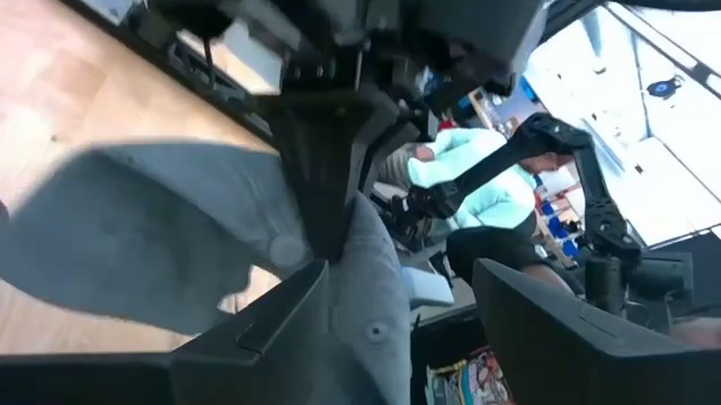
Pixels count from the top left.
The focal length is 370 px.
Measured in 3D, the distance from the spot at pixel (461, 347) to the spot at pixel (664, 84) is 489.1 cm.
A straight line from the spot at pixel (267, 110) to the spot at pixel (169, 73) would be 44.1 cm long.
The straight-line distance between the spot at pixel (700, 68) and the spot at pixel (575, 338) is 338.3 cm.
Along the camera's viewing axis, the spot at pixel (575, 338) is 6.2 cm out.
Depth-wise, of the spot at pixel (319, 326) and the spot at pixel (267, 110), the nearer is the spot at pixel (319, 326).
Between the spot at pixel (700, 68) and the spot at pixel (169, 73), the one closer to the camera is the spot at pixel (169, 73).
